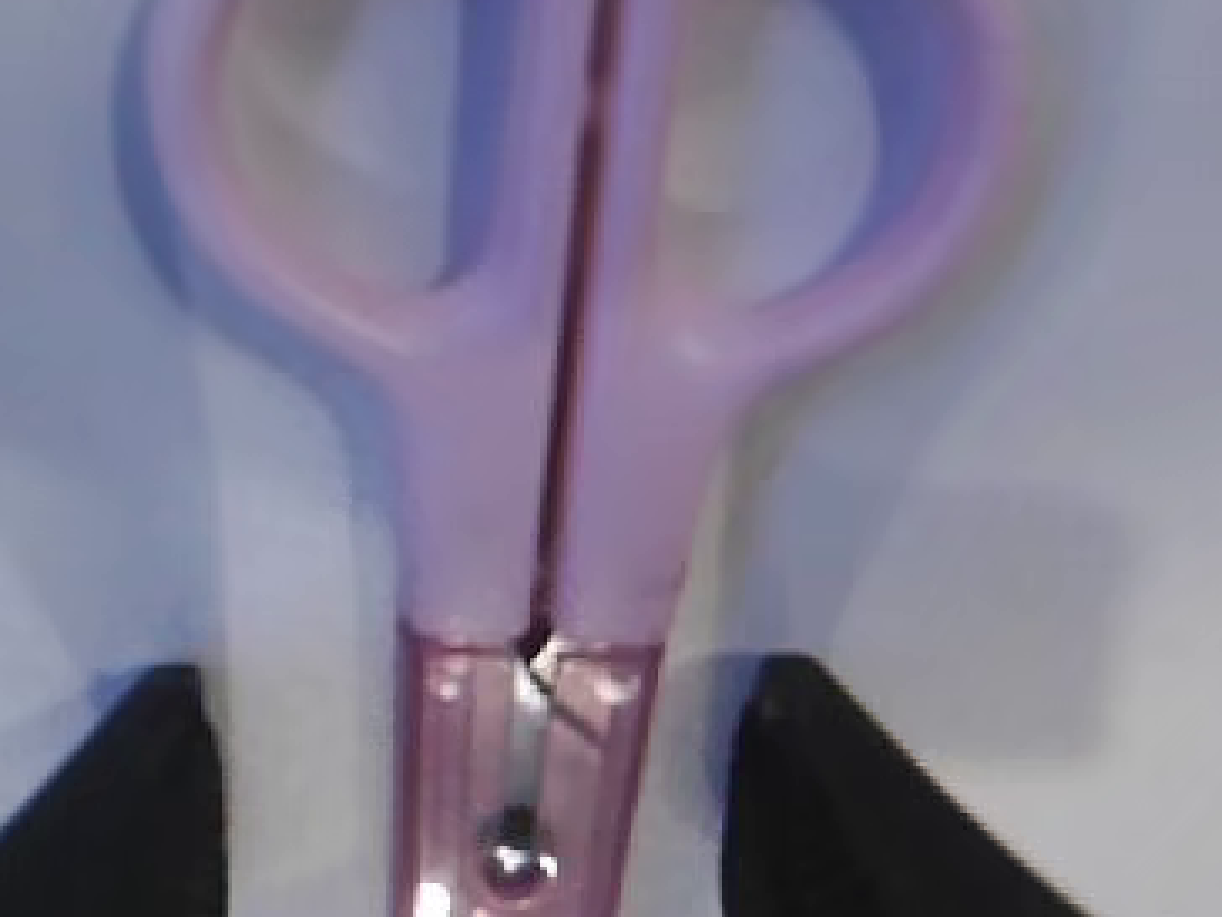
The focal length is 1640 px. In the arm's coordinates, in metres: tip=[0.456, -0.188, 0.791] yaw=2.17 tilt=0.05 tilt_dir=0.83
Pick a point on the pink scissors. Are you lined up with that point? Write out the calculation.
Pink scissors: at (545, 495)
Where the gripper would land: (466, 709)
Offset right in the picture ≈ 0.005 m
Offset up in the picture ≈ 0.020 m
Picture right, in the arm's axes = (cos(yaw), sin(yaw)) = (cos(2.17), sin(2.17)) = (-0.564, 0.826)
Picture up, in the arm's axes = (-sin(yaw), cos(yaw)) = (-0.826, -0.564)
Move = offset right × picture right + offset up × picture up = 0.005 × (-0.564, 0.826) + 0.020 × (-0.826, -0.564) = (-0.019, -0.007) m
Goal = tip + move = (0.456, -0.188) + (-0.019, -0.007) = (0.437, -0.195) m
Length of the move = √((-0.019)² + (-0.007)²) = 0.02025 m
Lined up (within 0.02 m)? 0.02025 ≥ 0.02, so no
